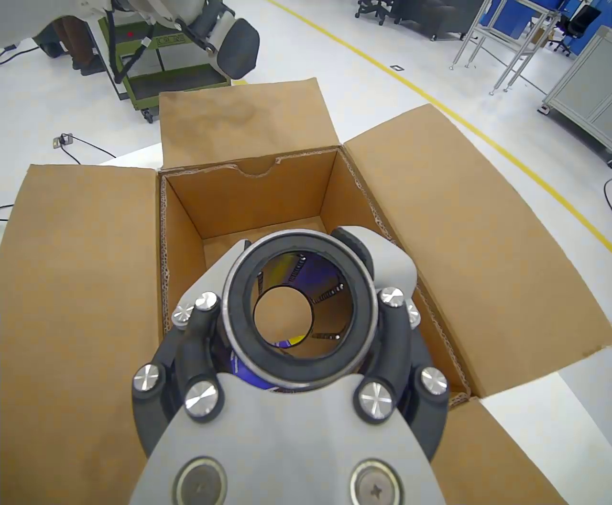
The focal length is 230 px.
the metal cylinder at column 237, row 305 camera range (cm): 7.9
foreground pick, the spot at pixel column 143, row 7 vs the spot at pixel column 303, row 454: spot at pixel column 303, row 454
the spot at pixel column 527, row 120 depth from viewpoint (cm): 216.5
